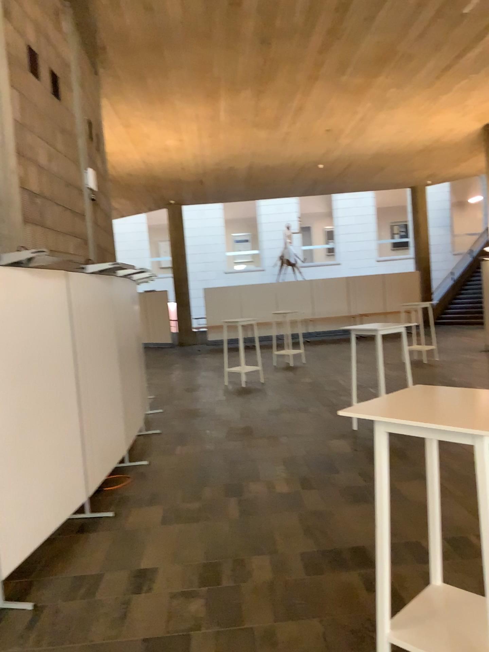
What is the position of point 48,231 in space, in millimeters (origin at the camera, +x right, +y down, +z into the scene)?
(-1643, -734, 4559)

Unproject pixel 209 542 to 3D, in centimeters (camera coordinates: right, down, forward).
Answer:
(-23, 148, 358)

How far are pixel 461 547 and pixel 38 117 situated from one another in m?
4.44

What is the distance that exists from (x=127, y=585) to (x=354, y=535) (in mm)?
1445

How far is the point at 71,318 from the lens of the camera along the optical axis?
4.25 m

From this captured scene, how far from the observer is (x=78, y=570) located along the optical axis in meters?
3.34

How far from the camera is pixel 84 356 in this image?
14.6 ft

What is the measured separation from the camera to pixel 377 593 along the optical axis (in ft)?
6.66

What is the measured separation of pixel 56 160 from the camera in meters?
4.90

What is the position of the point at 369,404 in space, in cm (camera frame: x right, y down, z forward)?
(47, 32, 204)

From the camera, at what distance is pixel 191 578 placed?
3.16 m

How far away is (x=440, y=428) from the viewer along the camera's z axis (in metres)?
1.80

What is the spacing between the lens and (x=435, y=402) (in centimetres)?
208

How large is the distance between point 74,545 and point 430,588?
2.40 m

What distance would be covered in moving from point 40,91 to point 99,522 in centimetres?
352

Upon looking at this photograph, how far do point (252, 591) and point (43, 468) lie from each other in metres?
1.57

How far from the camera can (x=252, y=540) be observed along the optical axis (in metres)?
3.57
